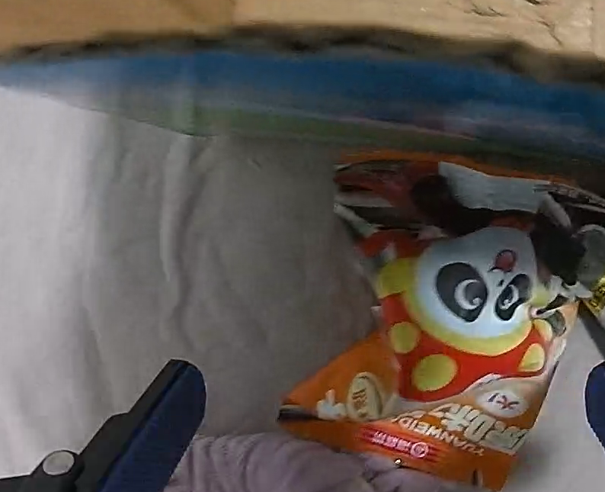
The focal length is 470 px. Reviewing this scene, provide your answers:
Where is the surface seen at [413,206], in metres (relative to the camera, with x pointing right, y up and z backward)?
(0.029, 0.010, -0.119)

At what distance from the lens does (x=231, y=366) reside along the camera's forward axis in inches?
5.76

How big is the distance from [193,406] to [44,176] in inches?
4.39

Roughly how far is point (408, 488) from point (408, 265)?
6.3 cm

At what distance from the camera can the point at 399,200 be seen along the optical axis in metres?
0.121

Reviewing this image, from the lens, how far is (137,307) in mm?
152

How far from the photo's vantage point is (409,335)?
4.58 inches

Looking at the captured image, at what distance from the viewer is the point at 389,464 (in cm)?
11.8

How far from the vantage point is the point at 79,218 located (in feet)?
0.513

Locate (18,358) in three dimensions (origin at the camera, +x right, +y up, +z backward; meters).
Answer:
(-0.121, -0.047, -0.167)

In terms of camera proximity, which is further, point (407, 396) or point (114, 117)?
point (114, 117)

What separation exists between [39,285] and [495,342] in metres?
0.161

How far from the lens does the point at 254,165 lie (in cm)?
14.2

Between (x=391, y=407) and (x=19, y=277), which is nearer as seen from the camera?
(x=391, y=407)

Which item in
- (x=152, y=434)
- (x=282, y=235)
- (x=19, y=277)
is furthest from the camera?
(x=19, y=277)

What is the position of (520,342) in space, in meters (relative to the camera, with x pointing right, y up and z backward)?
(0.056, -0.026, -0.110)

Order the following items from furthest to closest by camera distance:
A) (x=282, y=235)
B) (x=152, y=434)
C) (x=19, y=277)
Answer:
1. (x=19, y=277)
2. (x=282, y=235)
3. (x=152, y=434)

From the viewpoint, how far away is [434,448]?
11.5 centimetres

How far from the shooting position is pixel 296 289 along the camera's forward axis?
14.1 centimetres

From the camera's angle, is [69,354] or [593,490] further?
[69,354]

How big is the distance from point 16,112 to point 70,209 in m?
0.053

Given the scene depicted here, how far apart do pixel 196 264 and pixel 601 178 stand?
0.128 metres

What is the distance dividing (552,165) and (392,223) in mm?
50
